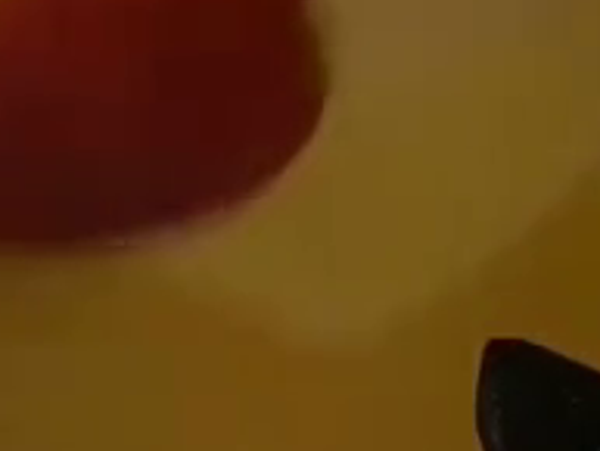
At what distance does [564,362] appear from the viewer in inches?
4.05

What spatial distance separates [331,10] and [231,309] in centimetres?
6.6

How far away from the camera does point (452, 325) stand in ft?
0.720

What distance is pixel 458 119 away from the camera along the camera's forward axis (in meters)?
0.208

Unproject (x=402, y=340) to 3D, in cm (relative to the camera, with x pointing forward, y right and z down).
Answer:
(22.2, 2.1, 2.5)

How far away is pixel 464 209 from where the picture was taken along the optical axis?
21.6cm

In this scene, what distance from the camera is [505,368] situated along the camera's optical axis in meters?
0.108

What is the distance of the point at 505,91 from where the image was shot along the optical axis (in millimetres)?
206

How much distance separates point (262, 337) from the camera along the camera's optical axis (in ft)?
0.717

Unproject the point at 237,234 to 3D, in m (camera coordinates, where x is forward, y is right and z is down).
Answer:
(0.212, -0.014, 0.002)

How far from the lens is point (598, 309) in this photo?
201 mm

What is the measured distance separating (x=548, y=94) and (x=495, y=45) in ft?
0.048

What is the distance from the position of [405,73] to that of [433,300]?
0.165 feet

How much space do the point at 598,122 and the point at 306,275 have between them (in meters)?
0.065
